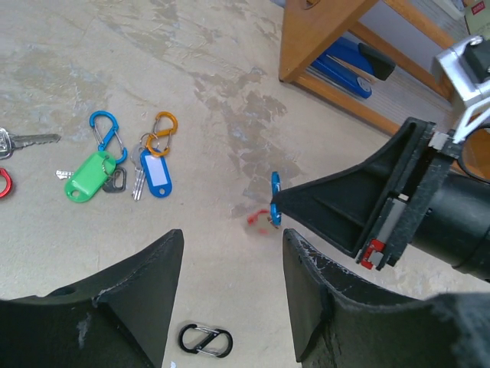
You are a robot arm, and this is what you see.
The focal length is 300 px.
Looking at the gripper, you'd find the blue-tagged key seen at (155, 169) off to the left in this shot.
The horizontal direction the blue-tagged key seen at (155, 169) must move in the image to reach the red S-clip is left.
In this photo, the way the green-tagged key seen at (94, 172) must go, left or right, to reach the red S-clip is left.
